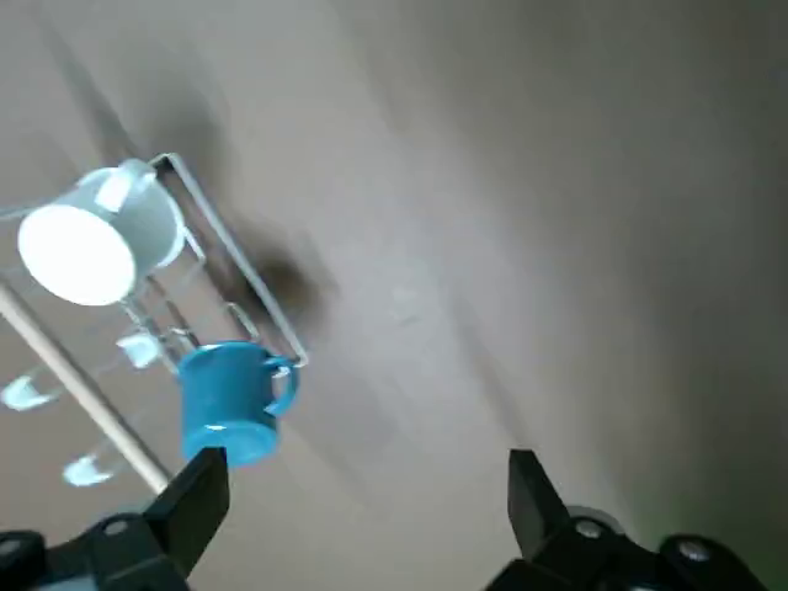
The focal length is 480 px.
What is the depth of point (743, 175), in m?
0.39
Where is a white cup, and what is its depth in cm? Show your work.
Location: (116, 228)
Endpoints: (38, 281), (168, 193)
Apparent span = √((168 - 38)² + (281 - 193)²) = 157 px
True span ≈ 9.7 cm
Depth = focal length · true span / apparent span = 480 · 9.7 / 157 = 29.7 cm
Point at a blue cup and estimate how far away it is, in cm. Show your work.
Location: (230, 405)
Endpoints: (235, 341), (243, 465)
Apparent span = √((243 - 235)² + (465 - 341)²) = 124 px
True span ≈ 9.0 cm
Depth = focal length · true span / apparent span = 480 · 9.0 / 124 = 34.8 cm
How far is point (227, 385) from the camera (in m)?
0.33
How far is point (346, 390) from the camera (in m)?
0.49
